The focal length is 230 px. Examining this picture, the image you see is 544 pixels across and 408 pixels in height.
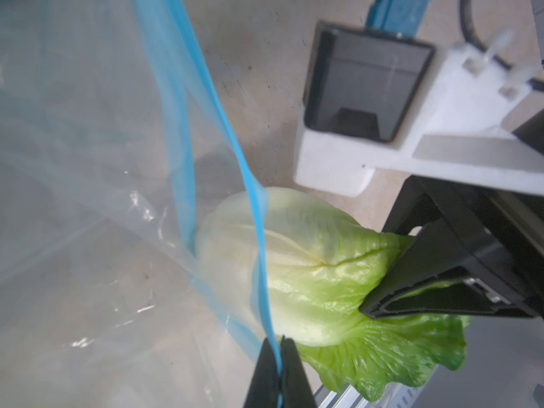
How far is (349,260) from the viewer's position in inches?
4.50

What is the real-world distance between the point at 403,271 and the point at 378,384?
0.094 meters

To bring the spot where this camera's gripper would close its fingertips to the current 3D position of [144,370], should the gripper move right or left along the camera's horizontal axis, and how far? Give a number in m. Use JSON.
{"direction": "left", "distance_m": 0.096}

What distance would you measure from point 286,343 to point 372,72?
0.088m

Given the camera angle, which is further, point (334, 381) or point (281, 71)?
point (281, 71)

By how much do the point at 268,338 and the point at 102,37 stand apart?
0.195m

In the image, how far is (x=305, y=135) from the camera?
0.225 feet

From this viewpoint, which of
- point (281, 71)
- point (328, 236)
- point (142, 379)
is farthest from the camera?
point (281, 71)

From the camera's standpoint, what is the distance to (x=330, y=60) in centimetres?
6.1

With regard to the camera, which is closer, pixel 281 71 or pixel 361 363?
pixel 361 363

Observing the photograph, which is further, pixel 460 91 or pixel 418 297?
pixel 418 297

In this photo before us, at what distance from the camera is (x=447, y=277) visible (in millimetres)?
96

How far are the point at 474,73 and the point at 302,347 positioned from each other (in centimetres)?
14.9

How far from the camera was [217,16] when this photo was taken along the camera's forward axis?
180 mm

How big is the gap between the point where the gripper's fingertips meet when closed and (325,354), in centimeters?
7.5

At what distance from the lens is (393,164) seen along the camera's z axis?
71mm

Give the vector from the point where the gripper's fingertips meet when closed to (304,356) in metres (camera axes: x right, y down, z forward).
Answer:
(0.021, 0.039, 0.054)

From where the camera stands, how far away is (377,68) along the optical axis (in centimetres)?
6.2

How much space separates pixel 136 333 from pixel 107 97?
155mm

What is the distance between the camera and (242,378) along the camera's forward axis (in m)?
0.196

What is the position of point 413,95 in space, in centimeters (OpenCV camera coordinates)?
(3.9, -2.8, 6.5)

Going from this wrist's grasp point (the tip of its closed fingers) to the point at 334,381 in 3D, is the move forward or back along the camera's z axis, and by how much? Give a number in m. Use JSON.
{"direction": "forward", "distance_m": 0.057}

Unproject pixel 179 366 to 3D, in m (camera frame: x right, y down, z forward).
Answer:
(-0.074, 0.121, 0.176)

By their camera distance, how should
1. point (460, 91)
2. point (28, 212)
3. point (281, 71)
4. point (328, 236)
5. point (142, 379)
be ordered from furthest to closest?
1. point (281, 71)
2. point (142, 379)
3. point (28, 212)
4. point (328, 236)
5. point (460, 91)

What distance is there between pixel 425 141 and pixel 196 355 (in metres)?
0.204

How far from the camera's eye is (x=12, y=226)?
137mm

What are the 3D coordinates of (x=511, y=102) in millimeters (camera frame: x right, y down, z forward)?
(73, -29, 71)
